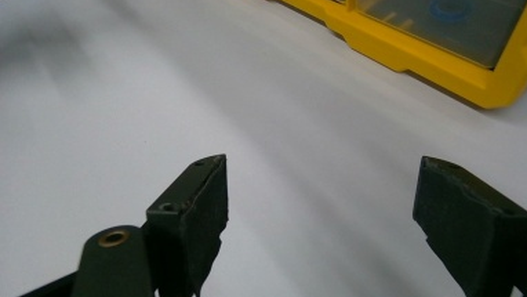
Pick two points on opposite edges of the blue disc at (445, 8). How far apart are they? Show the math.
Physical size ~ 2.3 cm
Edge pixels: (429, 8), (469, 8)
Apparent size = 469 - 429 = 40 px
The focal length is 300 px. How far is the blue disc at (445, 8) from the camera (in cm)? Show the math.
Depth = focal length * physical size / apparent size = 300 * 2.3 / 40 = 17.2 cm
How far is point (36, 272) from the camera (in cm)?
19.6
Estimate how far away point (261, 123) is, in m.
0.227
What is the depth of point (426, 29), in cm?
20.0
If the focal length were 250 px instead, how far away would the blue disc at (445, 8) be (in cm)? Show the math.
Depth = focal length * physical size / apparent size = 250 * 2.3 / 40 = 14.4 cm
